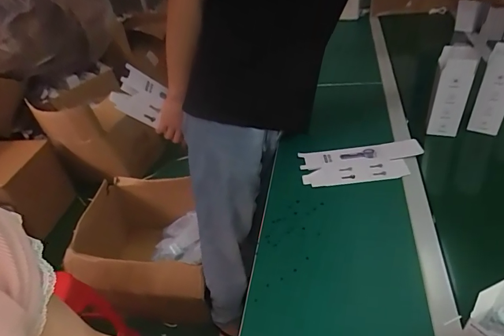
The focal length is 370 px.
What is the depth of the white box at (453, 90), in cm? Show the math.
Endpoints: (464, 44), (436, 135)
True size ≈ 23.5 cm
Size in pixels = √((464 - 436)² + (135 - 44)²) = 95 px
Distance from the camera = focal length · true size / size in pixels = 370 · 23.5 / 95 = 91.5 cm
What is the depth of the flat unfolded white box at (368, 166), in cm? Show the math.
Endpoints: (300, 168), (423, 152)
True size ≈ 29.7 cm
Size in pixels = √((423 - 300)² + (168 - 152)²) = 124 px
Distance from the camera = focal length · true size / size in pixels = 370 · 29.7 / 124 = 88.6 cm
